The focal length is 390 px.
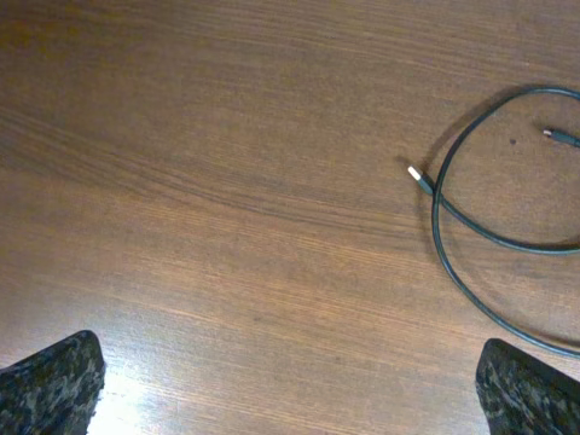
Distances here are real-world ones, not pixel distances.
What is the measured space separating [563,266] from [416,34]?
25.0 centimetres

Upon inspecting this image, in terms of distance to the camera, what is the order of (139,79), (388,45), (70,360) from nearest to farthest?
(70,360) → (388,45) → (139,79)

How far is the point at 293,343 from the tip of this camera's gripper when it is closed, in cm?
27.6

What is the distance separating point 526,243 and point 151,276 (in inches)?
13.64

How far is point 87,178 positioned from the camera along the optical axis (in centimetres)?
39.7

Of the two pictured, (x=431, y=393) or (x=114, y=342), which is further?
(x=114, y=342)

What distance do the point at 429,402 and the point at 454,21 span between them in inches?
13.84

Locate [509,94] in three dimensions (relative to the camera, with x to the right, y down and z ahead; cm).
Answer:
(20.1, -11.3, 35.4)

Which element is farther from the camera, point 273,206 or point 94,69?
point 94,69

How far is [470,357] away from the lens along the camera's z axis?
1.114 feet

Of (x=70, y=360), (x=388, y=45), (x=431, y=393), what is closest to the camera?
(x=70, y=360)

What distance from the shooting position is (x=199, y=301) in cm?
37.2

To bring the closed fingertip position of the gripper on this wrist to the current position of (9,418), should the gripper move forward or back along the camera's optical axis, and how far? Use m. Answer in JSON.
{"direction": "back", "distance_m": 0.031}

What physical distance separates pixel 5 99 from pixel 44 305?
0.720 feet

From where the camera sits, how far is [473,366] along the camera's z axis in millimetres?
339

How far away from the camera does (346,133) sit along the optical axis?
36.9cm

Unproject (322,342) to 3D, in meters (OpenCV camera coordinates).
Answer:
(0.029, 0.114, 0.356)

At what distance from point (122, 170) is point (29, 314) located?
17.0 centimetres

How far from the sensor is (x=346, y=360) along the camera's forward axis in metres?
0.35

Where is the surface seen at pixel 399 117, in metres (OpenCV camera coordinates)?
(0.102, -0.093, 0.364)

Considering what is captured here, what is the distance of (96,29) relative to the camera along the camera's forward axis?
1.345ft

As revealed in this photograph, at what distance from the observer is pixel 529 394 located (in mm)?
76

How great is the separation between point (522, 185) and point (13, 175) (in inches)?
19.57

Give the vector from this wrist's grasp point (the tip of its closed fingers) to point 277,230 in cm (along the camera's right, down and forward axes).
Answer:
(-1.3, -2.2, 27.4)

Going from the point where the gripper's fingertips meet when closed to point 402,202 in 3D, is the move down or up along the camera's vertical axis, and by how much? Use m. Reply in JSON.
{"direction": "up", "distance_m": 0.048}

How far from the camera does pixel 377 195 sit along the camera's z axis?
361mm

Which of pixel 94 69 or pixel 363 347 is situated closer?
pixel 363 347
